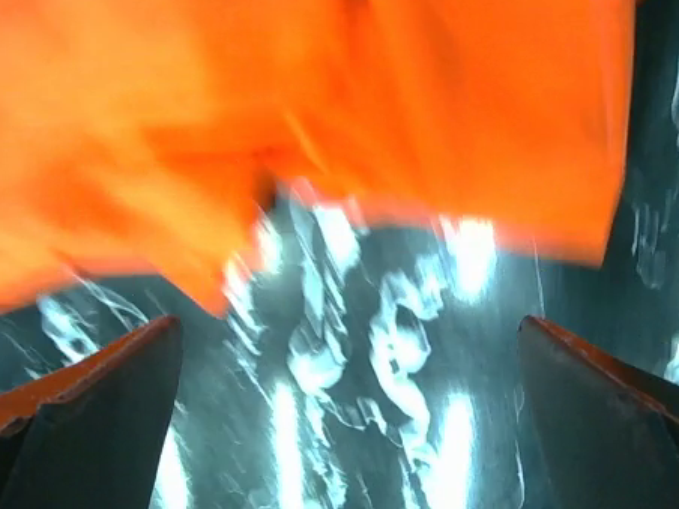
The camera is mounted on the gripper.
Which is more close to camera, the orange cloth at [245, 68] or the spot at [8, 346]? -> It looks like the orange cloth at [245, 68] is nearer.
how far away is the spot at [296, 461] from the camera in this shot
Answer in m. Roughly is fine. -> Roughly 0.31 meters from the viewpoint.
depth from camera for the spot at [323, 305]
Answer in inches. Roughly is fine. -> Looks like 10 inches.
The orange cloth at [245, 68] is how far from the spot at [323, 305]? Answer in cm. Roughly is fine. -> 10 centimeters or so.
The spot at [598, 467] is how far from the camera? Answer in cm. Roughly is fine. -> It's about 10 centimeters away.
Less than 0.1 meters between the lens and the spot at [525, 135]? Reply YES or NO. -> NO
